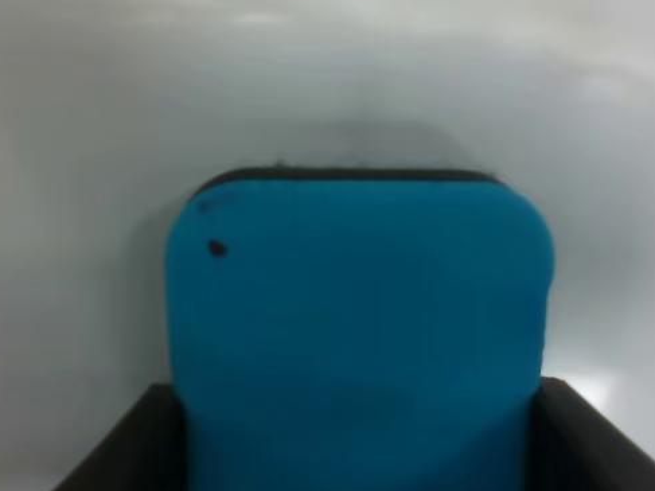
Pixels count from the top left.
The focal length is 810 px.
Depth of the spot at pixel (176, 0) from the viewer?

12.9 centimetres.

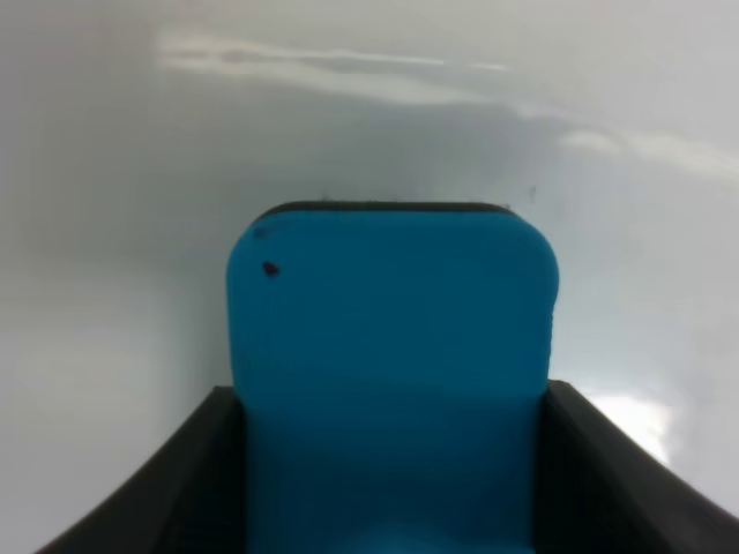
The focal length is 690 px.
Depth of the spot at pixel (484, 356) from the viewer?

12.5 centimetres.

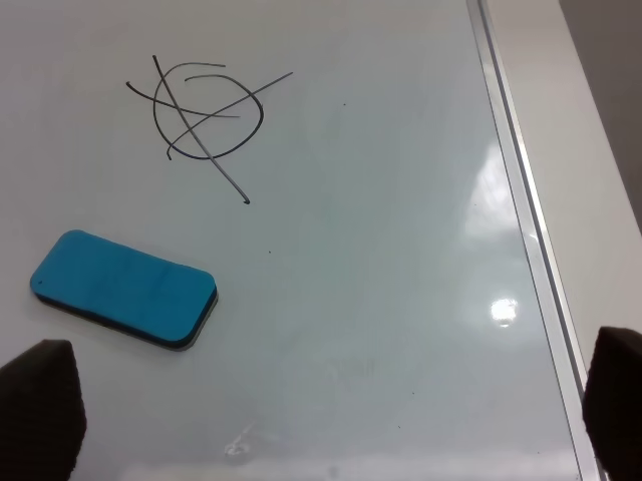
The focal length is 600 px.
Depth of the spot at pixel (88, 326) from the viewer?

38.7 centimetres.

